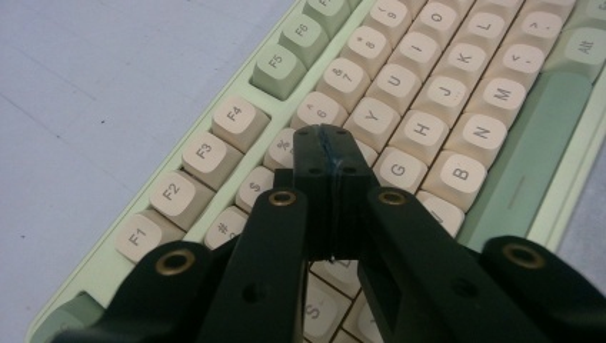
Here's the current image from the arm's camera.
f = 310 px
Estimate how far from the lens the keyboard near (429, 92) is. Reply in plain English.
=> Around 12.1cm.
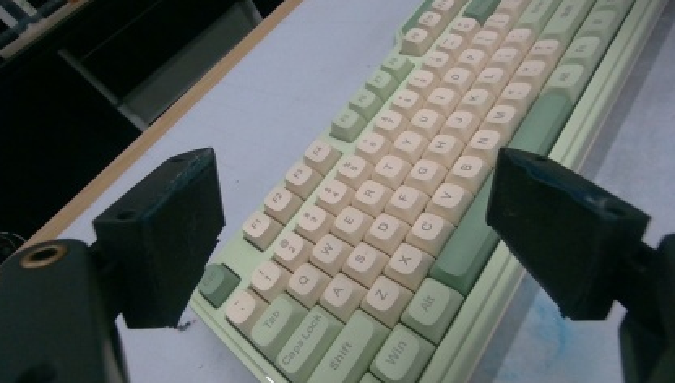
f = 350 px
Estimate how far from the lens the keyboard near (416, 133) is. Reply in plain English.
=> Around 20.4cm.
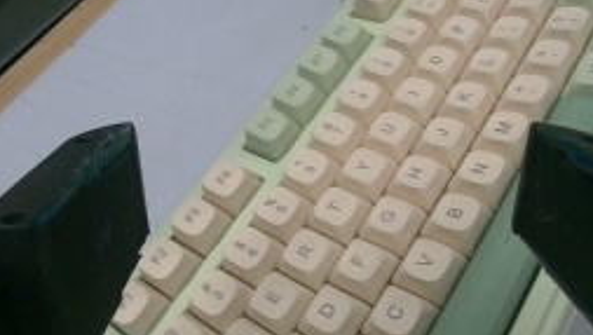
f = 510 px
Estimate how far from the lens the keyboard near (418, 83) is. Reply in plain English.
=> Around 19.9cm.
